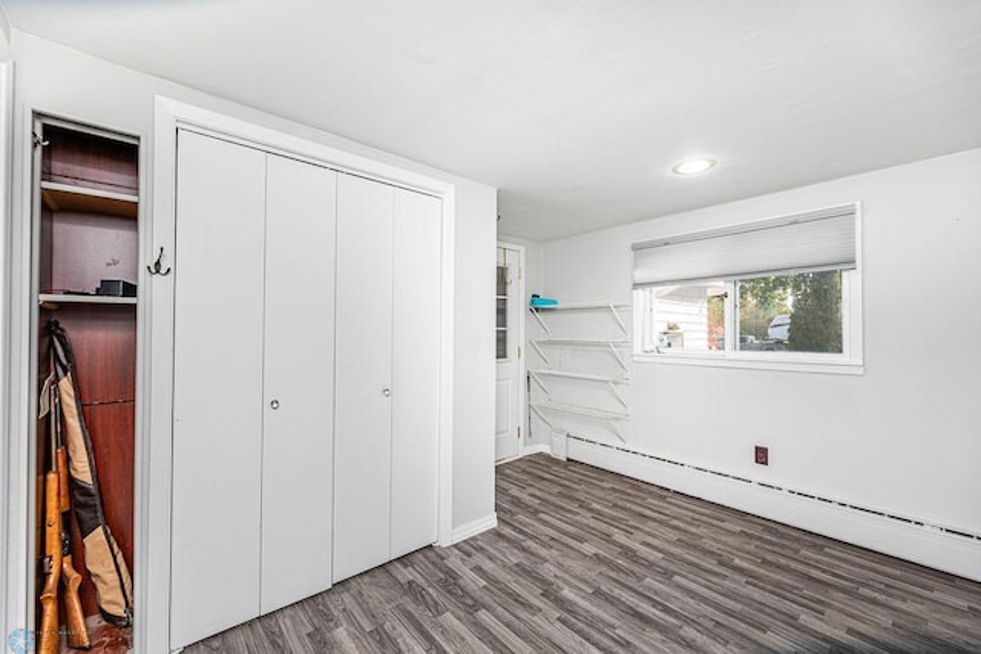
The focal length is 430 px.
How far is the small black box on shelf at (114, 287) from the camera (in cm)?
165.0
